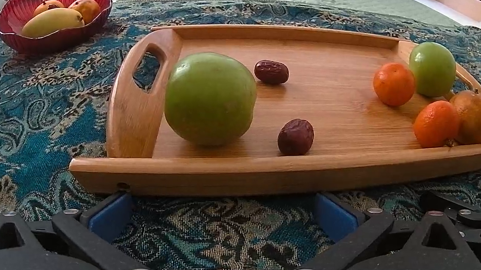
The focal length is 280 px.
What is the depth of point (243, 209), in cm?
15.1
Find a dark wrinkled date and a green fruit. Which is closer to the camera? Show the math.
Dark wrinkled date: pixel (269, 71), depth ~ 24.5 cm
Green fruit: pixel (210, 91), depth ~ 15.4 cm
Compare the depths: 15.4 < 24.5
Answer: green fruit
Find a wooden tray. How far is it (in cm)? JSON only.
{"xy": [365, 144], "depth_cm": 18.7}
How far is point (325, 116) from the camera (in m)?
0.214
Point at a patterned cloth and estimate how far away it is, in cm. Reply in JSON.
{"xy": [6, 121], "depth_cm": 22.6}
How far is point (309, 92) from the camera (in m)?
0.244
